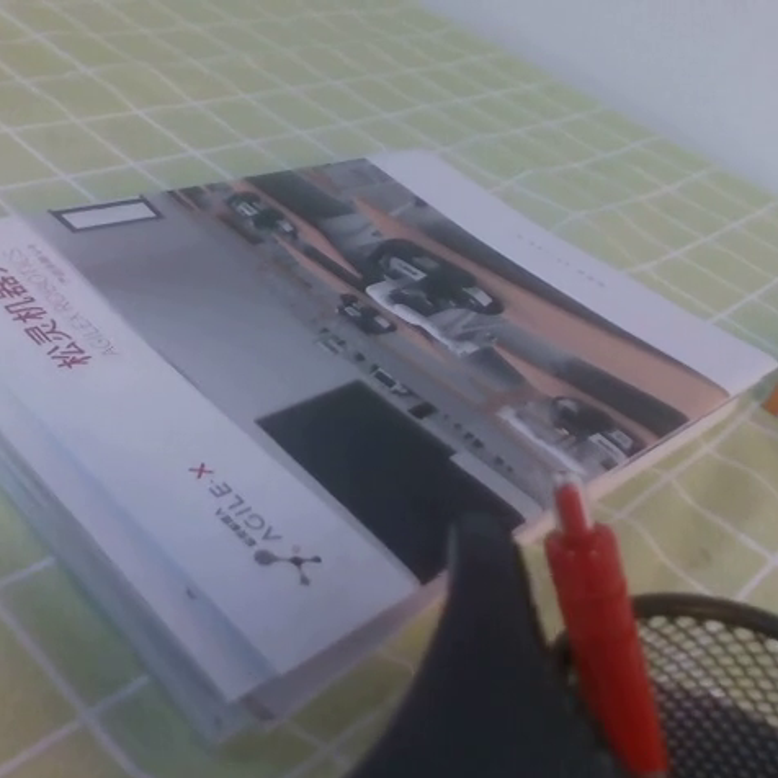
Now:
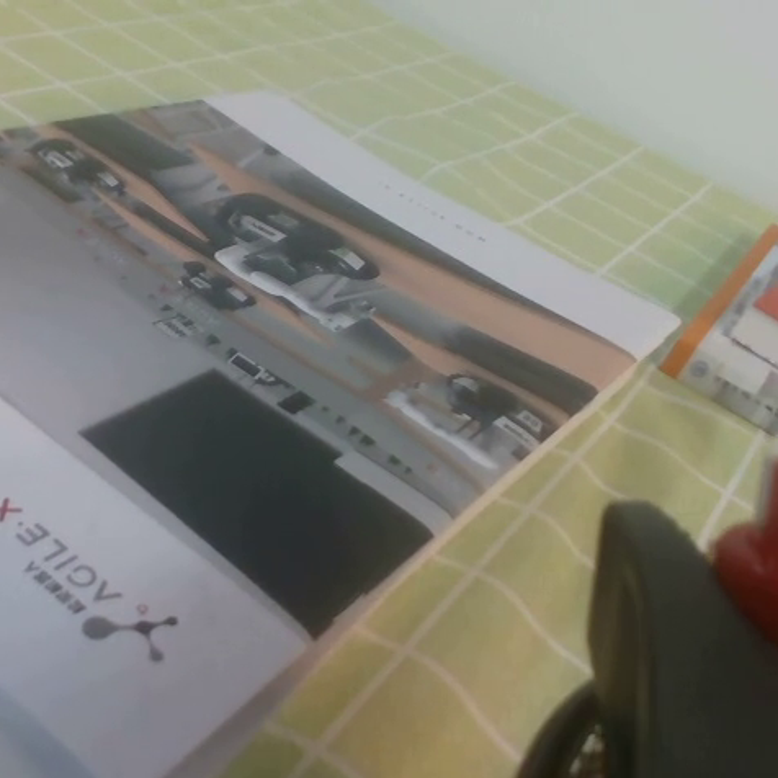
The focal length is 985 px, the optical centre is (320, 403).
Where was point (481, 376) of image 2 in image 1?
[582, 400]
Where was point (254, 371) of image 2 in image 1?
[391, 384]
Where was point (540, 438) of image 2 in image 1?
[628, 453]
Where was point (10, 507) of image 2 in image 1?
[205, 469]
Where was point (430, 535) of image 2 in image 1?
[522, 520]
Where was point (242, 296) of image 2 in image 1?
[386, 323]
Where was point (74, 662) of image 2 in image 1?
[247, 578]
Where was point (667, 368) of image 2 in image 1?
[770, 406]
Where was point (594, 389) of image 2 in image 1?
[684, 417]
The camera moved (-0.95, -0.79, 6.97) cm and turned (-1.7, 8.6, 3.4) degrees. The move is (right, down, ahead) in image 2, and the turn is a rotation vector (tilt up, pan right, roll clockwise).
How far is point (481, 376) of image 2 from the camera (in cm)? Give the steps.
Match in image 1: (582, 400)
Lens distortion: small
With the camera's turn undone = (582, 400) rotated by (1.7, -8.6, -3.4) degrees = (427, 360)
Disparity in x = 427 - 481 = -54 px
Pixels from centre = 427 - 320 = 107 px
Depth = (focal length · move right - pixels from centre · move ahead) / disparity = (985 · (-0.95) - 107 · 6.97) / (-54) = (-935.75 - 745.79) / (-54) = -1681.54 / (-54) = 31.1 cm
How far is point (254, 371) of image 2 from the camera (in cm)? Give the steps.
Match in image 1: (391, 384)
Lens distortion: small
With the camera's turn undone = (391, 384) rotated by (1.7, -8.6, -3.4) degrees = (241, 355)
Disparity in y = 355 - 371 = -16 px
Pixels from centre = 355 - 403 = -48 px
Depth = (focal length · move down - pixels from centre · move ahead) / disparity = (985 · (-0.79) - (-48) · 6.97) / (-16) = (-778.15 - (-334.56)) / (-16) = -443.59 / (-16) = 27.7 cm
